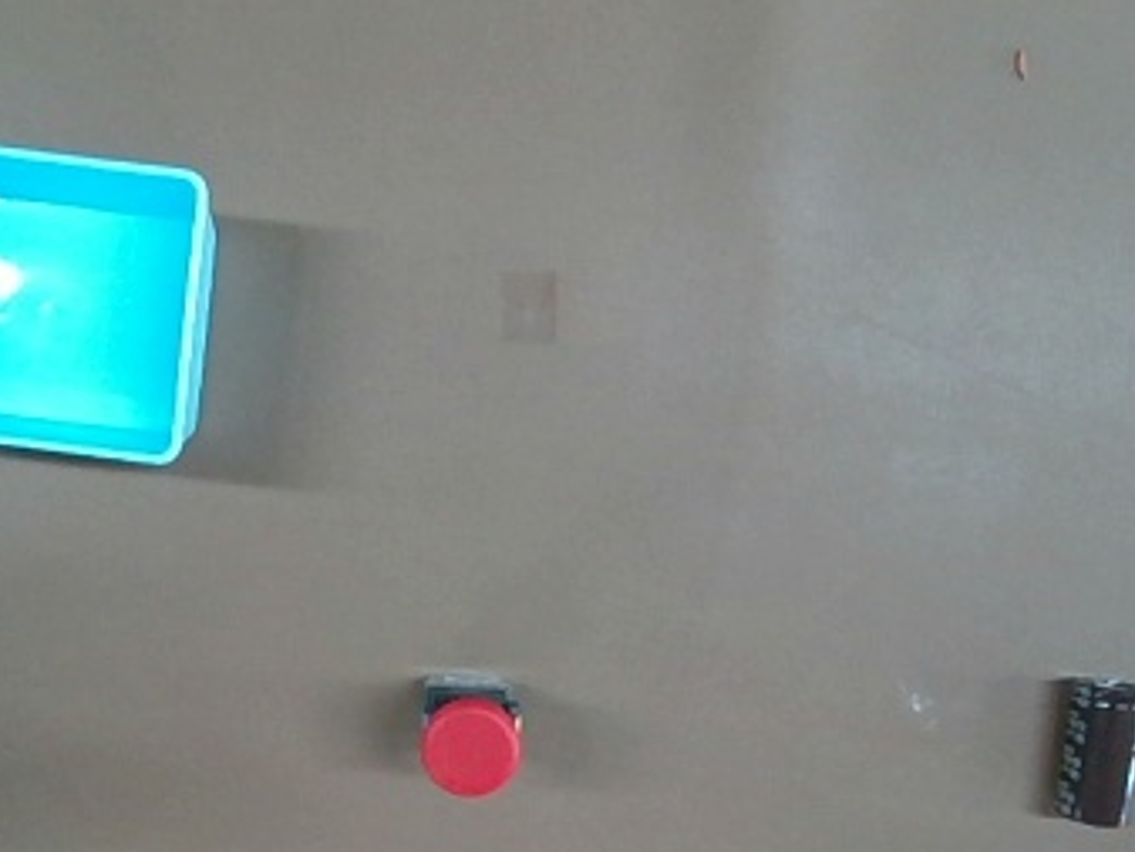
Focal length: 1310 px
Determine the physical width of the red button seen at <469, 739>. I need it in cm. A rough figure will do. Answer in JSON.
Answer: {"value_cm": 4}
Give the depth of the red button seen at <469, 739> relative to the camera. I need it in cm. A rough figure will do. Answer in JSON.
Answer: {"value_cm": 51}
